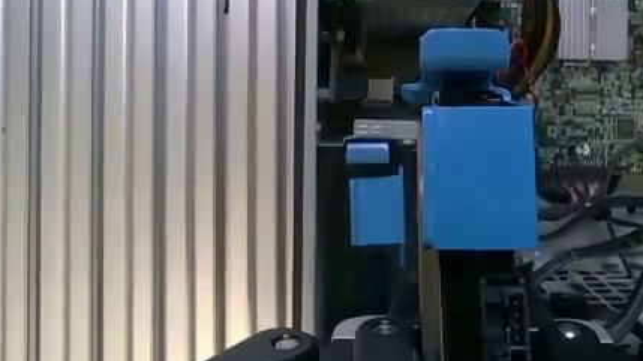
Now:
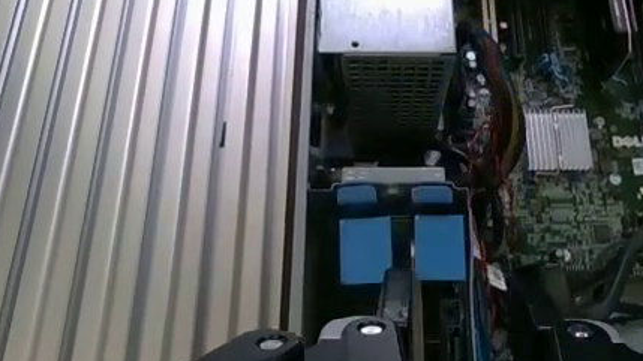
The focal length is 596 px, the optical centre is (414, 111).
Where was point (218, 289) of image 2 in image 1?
[231, 171]
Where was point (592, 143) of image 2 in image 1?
[630, 29]
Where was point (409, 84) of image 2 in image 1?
[431, 6]
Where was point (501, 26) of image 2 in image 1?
out of view
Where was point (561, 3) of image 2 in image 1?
out of view
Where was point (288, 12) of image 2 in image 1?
out of view
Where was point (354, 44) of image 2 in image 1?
out of view
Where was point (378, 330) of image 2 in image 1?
on the gripper
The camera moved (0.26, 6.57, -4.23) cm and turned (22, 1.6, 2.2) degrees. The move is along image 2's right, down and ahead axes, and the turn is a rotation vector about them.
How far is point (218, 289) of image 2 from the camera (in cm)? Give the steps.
In image 1: (231, 171)
Lens distortion: small
With the camera's turn undone = (231, 171) rotated by (-22, -1.6, -2.2) degrees = (195, 435)
Parallax in y = 435 - 289 = 146 px
Pixels from centre = 435 - 111 = 324 px
Depth = (focal length × move down - pixels from centre × move ahead) / parallax = (596 × 6.57 - 324 × (-4.23)) / 146 = (3915.72 - (-1370.52)) / 146 = 5286.24 / 146 = 36.2 cm
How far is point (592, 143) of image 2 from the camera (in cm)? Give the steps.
In image 1: (630, 29)
Lens distortion: small
With the camera's turn undone = (630, 29) rotated by (-22, -1.6, -2.2) degrees = (616, 253)
Parallax in y = 253 - 143 = 110 px
Pixels from centre = 253 - 111 = 142 px
Depth = (focal length × move down - pixels from centre × move ahead) / parallax = (596 × 6.57 - 142 × (-4.23)) / 110 = (3915.72 - (-600.66)) / 110 = 4516.38 / 110 = 41.1 cm
